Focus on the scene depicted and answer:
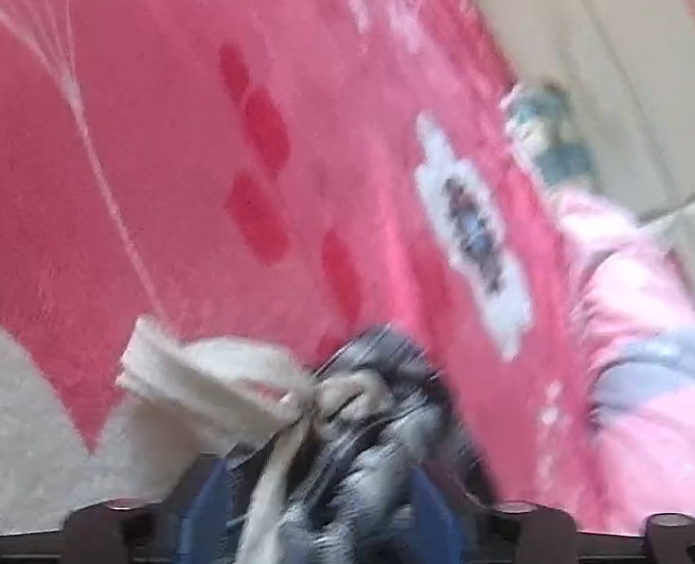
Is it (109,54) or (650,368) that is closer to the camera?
(109,54)

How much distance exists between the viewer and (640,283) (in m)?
0.897

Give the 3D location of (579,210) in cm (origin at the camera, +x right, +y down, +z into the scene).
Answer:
(34.0, -10.6, 100.6)

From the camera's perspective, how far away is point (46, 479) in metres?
0.170

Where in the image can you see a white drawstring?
(204, 377)

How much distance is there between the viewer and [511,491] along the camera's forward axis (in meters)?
0.495

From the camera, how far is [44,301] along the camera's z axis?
0.192 meters

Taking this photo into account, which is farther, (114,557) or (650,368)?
(650,368)

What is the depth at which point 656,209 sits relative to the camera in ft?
4.148

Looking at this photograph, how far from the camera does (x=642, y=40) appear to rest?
46.84 inches

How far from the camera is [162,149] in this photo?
0.273 metres

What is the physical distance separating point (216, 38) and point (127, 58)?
0.088 metres

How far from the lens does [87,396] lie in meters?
0.194

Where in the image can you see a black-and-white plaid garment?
[374,405]

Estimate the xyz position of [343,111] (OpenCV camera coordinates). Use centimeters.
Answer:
(-0.2, -11.6, 47.4)

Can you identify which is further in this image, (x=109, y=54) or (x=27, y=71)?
(x=109, y=54)

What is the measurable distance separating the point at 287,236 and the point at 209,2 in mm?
136

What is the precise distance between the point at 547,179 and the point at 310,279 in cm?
78.8

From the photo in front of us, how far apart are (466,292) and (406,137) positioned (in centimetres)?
14.2
